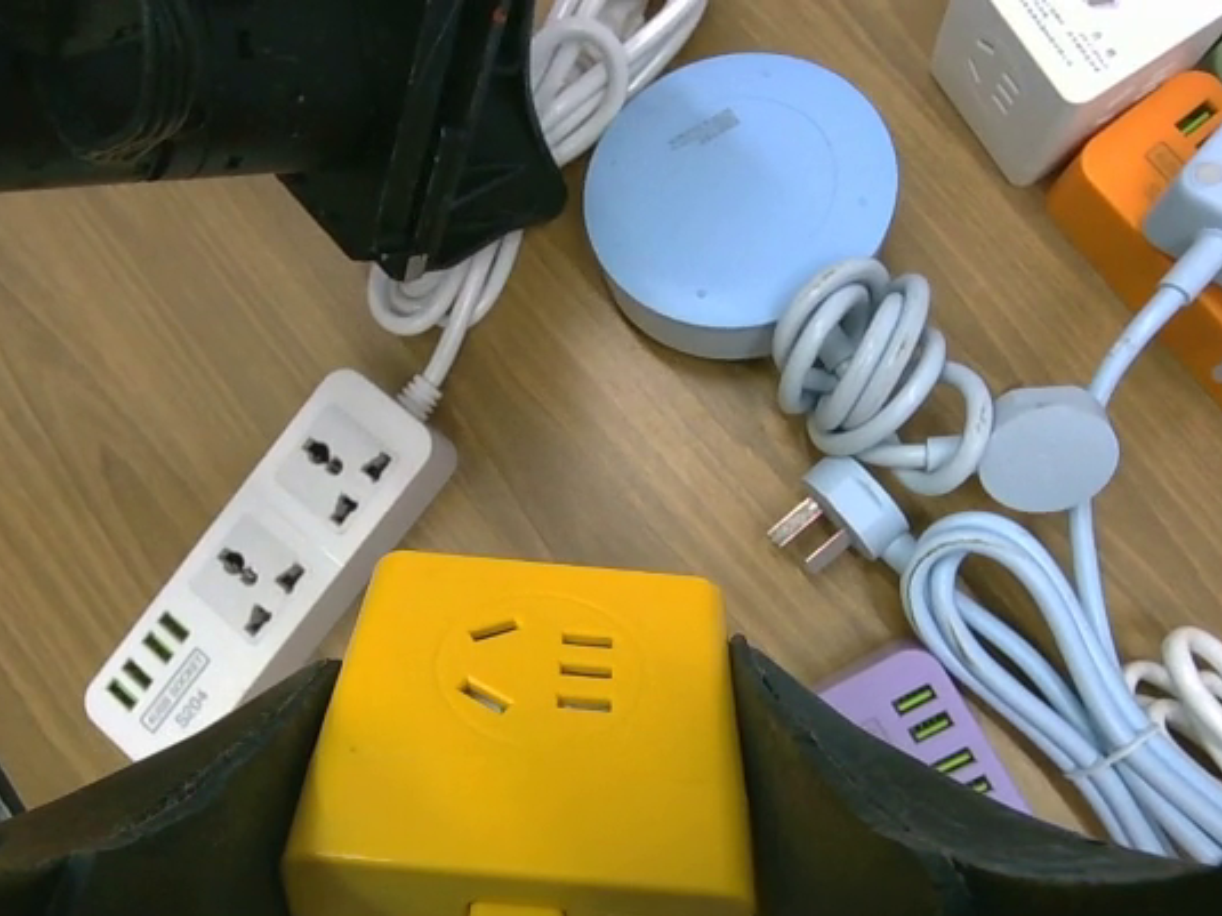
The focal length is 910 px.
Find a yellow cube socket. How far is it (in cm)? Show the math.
Location: (519, 857)
Endpoints: (303, 799), (747, 838)
Span in the image = √((747 - 303)² + (838 - 799)²) = 446 px
True span ≈ 5.6 cm
Distance = focal length × true span / span in the image = 910 × 5.6 / 446 = 11.4 cm
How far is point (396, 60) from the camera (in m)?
0.219
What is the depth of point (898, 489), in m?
0.314
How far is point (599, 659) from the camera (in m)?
0.134
